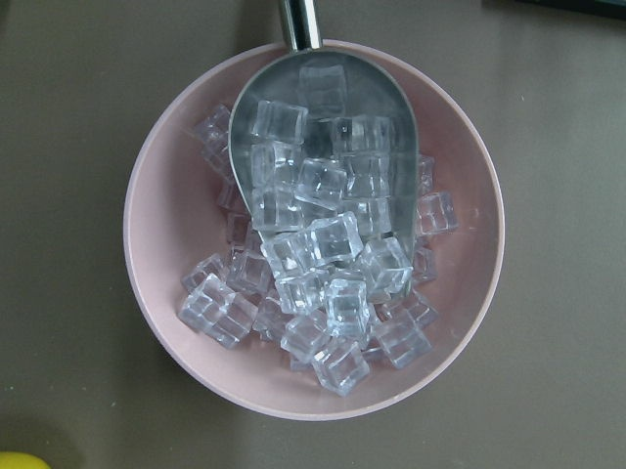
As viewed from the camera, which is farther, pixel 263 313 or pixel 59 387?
pixel 59 387

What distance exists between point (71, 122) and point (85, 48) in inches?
2.20

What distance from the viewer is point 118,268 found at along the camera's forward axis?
32.9cm

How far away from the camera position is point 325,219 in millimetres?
243

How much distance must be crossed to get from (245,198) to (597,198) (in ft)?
0.888

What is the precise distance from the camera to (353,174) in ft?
0.821

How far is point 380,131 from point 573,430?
276mm

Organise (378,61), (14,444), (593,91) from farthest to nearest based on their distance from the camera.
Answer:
(593,91) > (14,444) > (378,61)

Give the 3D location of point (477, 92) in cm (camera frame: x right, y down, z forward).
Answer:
(12.4, -10.7, 34.2)

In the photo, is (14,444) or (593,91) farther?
(593,91)

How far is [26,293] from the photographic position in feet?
1.068

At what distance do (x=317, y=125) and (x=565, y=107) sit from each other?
0.705 feet

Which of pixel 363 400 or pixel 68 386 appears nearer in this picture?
pixel 363 400

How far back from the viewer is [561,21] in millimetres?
347

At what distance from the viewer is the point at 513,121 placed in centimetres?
34.3

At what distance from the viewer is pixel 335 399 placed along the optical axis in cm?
25.3

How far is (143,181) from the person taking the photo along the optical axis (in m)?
0.239

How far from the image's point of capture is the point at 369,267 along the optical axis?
24.9cm

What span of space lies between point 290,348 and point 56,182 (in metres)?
0.213

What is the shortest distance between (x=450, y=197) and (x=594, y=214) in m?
0.141

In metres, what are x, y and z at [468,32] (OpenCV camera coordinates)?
(0.117, -0.152, 0.343)

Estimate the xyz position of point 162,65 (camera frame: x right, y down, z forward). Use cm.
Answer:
(-11.2, -12.3, 33.3)

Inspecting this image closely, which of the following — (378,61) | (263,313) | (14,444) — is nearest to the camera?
(378,61)
